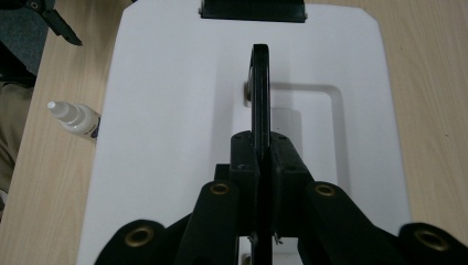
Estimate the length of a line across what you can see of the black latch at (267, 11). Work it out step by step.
Physical span ≈ 6.7 cm
Endpoints: (200, 11), (304, 11)
Span in pixels = 304 − 200 = 104 px
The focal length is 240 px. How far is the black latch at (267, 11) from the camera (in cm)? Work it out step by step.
Distance = focal length × physical span / span in pixels = 240 × 6.7 / 104 = 15.5 cm
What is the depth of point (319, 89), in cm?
15.0
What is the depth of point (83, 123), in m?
0.229
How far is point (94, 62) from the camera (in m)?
0.305
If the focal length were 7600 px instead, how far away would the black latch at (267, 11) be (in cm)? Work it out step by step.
Distance = focal length × physical span / span in pixels = 7600 × 6.7 / 104 = 489.6 cm
